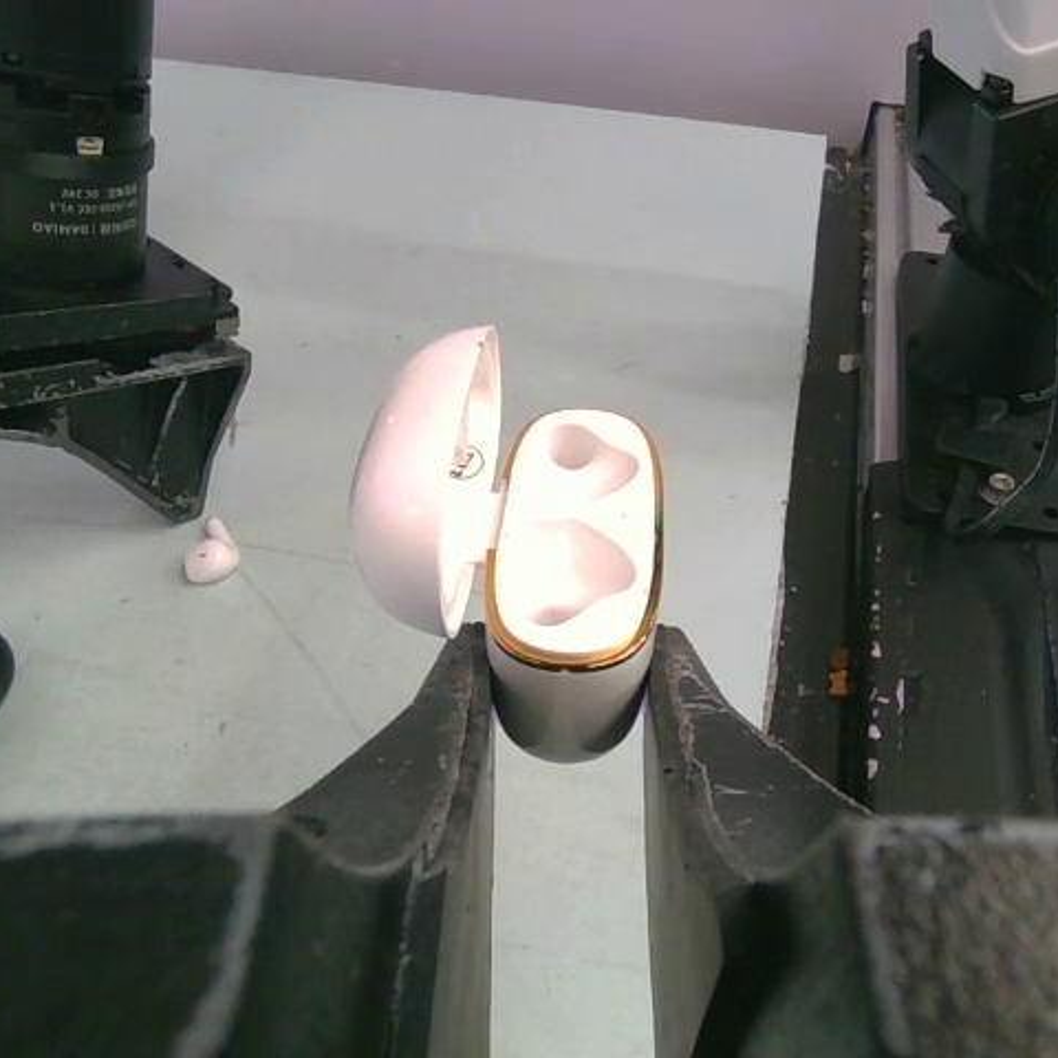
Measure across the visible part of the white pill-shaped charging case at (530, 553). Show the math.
Real size ≈ 4.2 cm
Edge pixels: (367, 444), (653, 635)
Size in pixels = √((653 − 367)² + (635 − 444)²) = 344 px
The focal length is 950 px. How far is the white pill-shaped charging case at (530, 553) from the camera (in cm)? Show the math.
Distance from the camera = focal length × real size / size in pixels = 950 × 4.2 / 344 = 11.6 cm
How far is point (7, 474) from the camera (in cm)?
37.4
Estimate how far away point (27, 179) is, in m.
0.247
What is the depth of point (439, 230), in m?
0.517
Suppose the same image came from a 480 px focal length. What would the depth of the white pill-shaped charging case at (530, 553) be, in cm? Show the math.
Distance from the camera = focal length × real size / size in pixels = 480 × 4.2 / 344 = 5.9 cm
